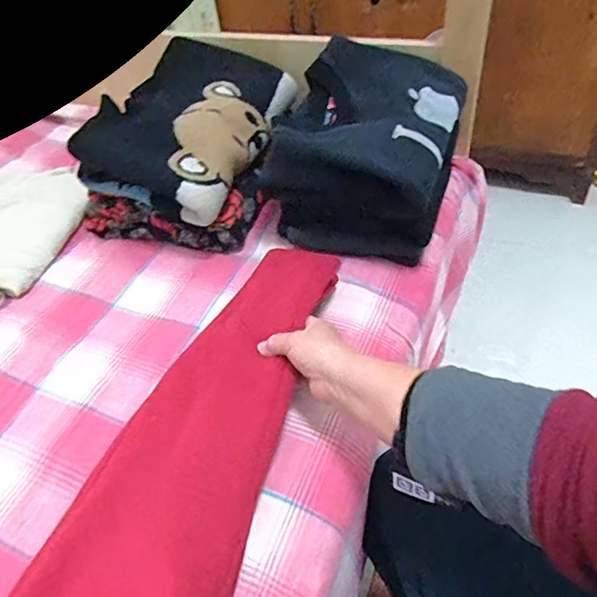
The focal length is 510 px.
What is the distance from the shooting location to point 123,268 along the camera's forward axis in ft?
2.44

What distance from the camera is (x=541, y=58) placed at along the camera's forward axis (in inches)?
50.88

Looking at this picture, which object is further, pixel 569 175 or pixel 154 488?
pixel 569 175

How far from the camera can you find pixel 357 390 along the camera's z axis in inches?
17.55

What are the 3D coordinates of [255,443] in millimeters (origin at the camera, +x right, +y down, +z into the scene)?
(-40, 137, 485)

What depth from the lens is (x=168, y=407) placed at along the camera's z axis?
0.53m

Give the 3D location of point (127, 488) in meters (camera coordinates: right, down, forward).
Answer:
(-0.156, 0.174, 0.468)

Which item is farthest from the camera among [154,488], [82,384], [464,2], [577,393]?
[464,2]

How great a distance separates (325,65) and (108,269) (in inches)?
16.88

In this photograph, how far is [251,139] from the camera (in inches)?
28.89

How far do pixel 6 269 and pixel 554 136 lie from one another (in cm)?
139.6

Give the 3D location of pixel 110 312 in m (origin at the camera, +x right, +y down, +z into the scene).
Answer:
(-0.253, 0.018, 0.689)

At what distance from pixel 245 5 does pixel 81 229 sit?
0.94 meters

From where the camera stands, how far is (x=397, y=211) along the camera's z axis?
2.109ft

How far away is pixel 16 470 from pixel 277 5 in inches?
51.69

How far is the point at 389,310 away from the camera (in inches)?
25.78

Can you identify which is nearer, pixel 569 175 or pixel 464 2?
pixel 464 2

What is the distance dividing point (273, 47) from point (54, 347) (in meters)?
0.55

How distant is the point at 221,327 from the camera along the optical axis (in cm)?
59.7

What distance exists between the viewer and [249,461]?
0.48m

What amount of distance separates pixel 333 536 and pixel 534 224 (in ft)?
4.51

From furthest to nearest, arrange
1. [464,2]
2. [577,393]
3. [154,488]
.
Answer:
[464,2] → [154,488] → [577,393]

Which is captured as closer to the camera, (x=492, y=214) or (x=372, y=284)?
(x=372, y=284)
